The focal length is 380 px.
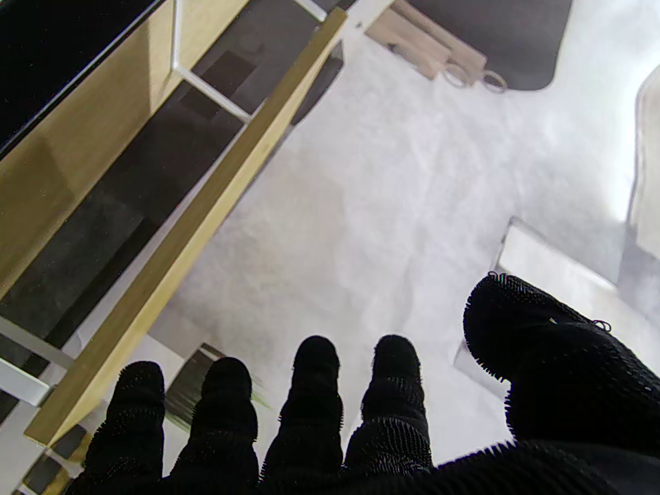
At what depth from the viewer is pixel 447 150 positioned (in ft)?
2.118

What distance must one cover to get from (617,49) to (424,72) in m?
0.474

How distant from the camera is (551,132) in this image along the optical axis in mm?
721

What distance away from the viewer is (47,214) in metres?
0.398

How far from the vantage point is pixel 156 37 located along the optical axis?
0.400 metres

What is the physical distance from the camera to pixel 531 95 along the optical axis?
0.728 meters

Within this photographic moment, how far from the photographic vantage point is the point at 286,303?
51.3cm

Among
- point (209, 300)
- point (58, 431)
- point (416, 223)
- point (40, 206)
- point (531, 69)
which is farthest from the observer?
point (531, 69)

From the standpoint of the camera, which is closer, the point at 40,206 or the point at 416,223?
the point at 40,206

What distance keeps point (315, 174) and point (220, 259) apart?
19.1 centimetres

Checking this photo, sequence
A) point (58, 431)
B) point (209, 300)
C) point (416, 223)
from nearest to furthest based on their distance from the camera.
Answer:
point (58, 431)
point (209, 300)
point (416, 223)

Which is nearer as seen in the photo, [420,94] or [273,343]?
[273,343]

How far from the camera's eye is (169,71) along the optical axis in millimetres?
476

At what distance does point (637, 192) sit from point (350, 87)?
0.581 meters

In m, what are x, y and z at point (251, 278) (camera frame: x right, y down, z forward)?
(-0.108, 0.042, 0.506)

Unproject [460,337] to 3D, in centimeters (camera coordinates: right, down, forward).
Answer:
(19.6, 13.6, 58.2)

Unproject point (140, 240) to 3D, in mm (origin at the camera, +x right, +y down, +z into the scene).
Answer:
(-243, -8, 464)

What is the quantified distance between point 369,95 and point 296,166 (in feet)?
0.604

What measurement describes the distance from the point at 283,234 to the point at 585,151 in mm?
600

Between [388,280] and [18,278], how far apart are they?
0.475 metres

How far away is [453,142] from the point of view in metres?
0.652

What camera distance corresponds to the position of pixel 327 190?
1.854ft
